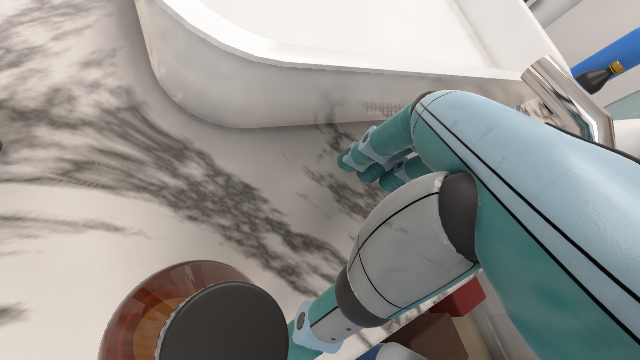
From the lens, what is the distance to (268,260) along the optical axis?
212 mm

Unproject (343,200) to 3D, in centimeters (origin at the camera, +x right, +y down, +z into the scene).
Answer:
(2.2, 1.9, 26.8)

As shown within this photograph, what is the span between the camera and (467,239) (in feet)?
0.260

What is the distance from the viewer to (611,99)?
3.316 ft

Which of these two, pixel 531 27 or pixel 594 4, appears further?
pixel 594 4

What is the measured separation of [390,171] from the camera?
23.6 centimetres

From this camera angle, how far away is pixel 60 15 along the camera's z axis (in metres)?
0.212

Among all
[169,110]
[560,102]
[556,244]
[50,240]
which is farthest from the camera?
[560,102]

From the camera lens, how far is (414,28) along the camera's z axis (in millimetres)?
470

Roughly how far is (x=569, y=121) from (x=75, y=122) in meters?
0.380

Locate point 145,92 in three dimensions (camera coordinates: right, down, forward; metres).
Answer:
(-0.131, -0.066, 0.219)

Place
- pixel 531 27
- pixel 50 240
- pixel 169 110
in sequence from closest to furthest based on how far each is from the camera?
pixel 50 240, pixel 169 110, pixel 531 27

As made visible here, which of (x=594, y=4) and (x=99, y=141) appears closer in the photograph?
(x=99, y=141)

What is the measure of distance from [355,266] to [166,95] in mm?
203

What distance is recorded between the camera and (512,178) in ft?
0.228

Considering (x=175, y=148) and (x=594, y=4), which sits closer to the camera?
(x=175, y=148)

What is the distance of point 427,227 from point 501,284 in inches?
0.90

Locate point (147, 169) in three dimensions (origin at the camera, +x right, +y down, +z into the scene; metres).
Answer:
(-0.117, -0.007, 0.198)

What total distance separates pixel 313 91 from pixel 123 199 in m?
0.147

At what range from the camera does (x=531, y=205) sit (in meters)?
0.063

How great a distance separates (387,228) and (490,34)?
0.635 metres

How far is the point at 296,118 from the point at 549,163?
0.698ft

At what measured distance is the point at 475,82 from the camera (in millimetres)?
316
